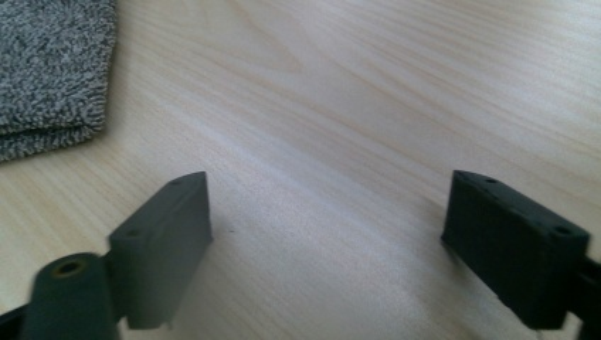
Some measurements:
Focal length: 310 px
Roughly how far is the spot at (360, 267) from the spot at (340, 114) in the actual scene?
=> around 0.063 meters
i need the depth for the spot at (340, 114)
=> around 0.130 meters
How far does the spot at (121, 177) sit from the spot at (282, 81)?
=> around 0.078 meters
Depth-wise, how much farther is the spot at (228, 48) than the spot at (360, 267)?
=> around 0.048 meters
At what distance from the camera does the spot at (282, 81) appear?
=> around 0.139 meters
